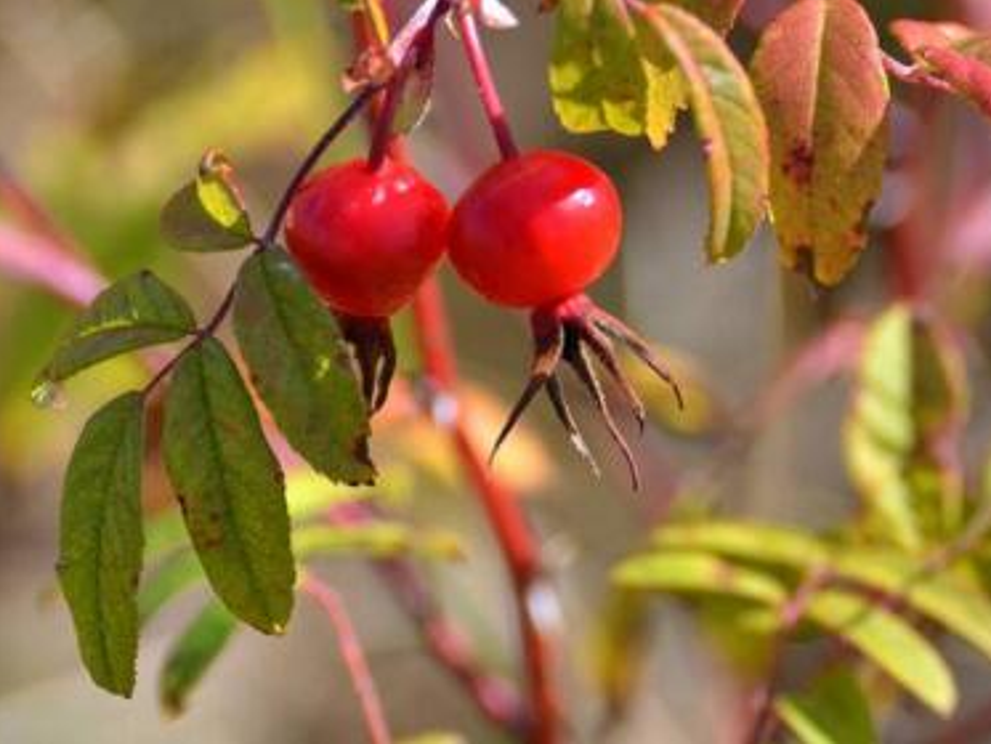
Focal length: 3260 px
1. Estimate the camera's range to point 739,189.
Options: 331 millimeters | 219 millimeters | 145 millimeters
219 millimeters
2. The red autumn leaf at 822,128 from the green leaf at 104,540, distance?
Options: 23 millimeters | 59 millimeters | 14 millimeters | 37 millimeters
59 millimeters
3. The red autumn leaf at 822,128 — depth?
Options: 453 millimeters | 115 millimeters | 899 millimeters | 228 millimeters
228 millimeters
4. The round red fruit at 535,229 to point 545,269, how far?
4 millimeters
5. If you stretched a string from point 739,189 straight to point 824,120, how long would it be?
13 millimeters
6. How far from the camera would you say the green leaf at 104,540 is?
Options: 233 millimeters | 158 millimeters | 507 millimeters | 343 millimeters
233 millimeters
